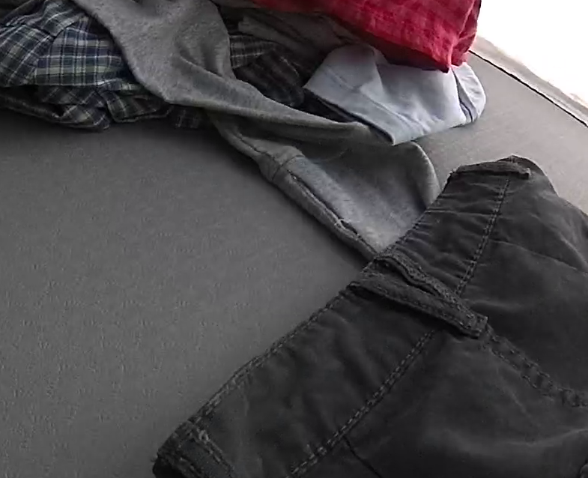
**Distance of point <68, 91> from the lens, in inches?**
Around 11.7in.

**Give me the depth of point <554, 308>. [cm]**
It's 23.9cm away.

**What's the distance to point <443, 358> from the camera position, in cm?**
20.7cm from the camera.

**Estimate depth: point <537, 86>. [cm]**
I'd say 62.6cm.

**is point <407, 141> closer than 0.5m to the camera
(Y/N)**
Y

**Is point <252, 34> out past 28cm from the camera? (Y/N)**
Y

